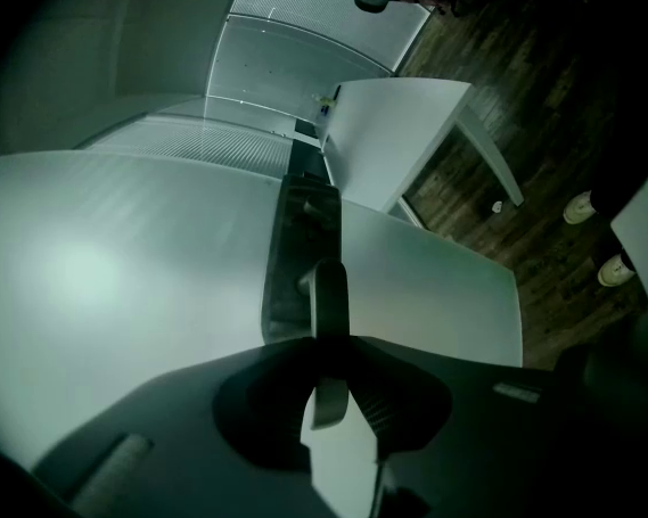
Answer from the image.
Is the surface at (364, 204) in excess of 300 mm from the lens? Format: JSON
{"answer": true}

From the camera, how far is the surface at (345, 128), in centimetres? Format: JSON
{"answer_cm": 85.8}

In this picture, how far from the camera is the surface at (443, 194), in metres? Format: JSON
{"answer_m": 0.973}

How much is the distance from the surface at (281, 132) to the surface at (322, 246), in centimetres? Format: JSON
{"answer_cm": 155.2}

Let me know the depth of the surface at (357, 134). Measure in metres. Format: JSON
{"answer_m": 0.701}

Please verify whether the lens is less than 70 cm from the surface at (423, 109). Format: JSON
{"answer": true}

